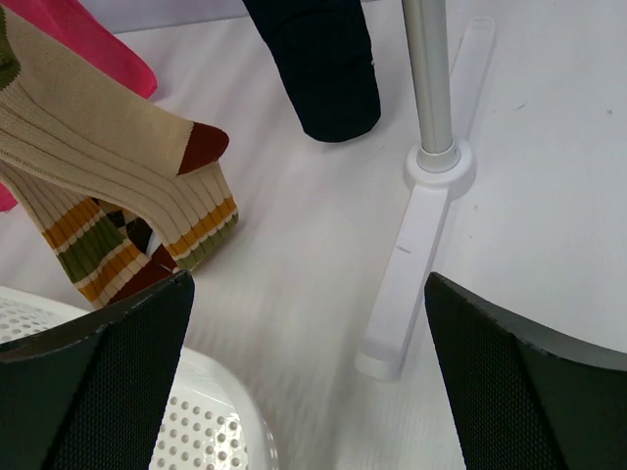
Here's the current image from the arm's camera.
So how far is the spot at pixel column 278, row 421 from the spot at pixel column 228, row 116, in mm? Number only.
353

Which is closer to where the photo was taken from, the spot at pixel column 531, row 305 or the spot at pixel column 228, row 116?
spot at pixel column 531, row 305

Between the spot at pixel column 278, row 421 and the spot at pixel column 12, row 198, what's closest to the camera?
spot at pixel column 278, row 421

